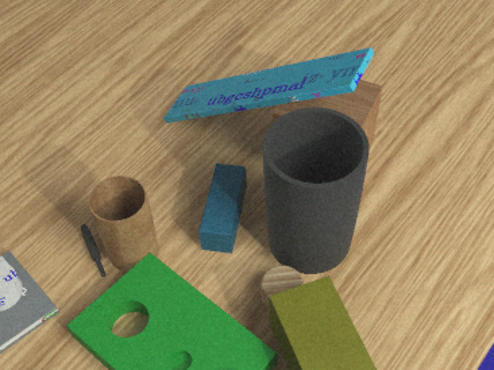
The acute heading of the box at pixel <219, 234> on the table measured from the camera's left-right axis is 80 deg.
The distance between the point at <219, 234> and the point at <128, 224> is 7.5 cm.
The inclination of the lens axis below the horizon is 52 deg.
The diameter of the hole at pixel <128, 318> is 3.1 cm.
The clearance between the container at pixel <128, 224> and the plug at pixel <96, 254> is 0.5 cm.
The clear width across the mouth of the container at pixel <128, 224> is 4.0 cm.
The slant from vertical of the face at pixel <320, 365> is 90 deg.
